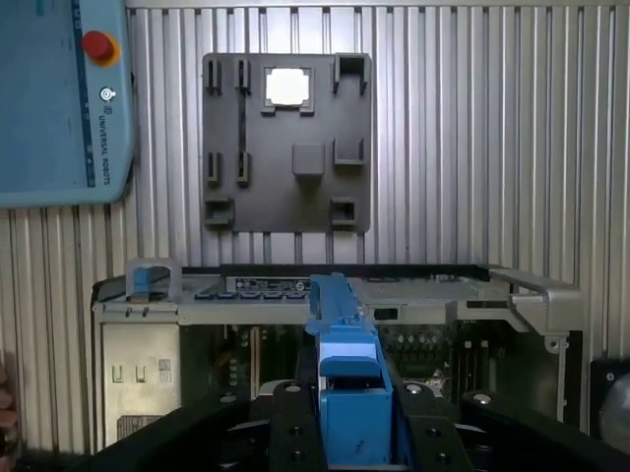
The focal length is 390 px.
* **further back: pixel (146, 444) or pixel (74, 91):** pixel (74, 91)
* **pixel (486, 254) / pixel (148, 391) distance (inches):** 16.1
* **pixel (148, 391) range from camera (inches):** 12.9
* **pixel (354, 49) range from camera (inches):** 18.8
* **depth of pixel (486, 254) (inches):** 19.2
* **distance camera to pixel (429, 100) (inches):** 18.9
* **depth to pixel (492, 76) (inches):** 18.9
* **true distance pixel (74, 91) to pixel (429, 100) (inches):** 16.6
